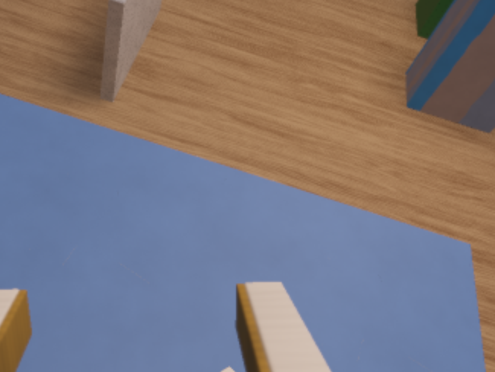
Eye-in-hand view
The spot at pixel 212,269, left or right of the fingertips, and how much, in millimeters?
right 46 mm
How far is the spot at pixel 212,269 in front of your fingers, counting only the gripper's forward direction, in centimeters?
28.6 cm
